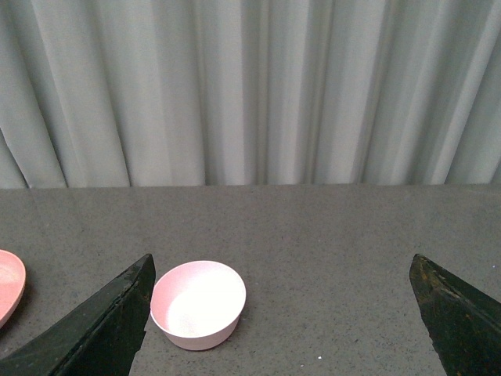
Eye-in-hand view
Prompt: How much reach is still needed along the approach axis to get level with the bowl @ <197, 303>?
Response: 0.224 metres

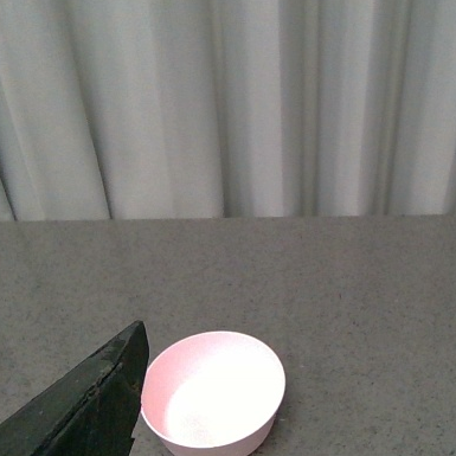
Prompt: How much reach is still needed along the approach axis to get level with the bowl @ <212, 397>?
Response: 0.224 metres

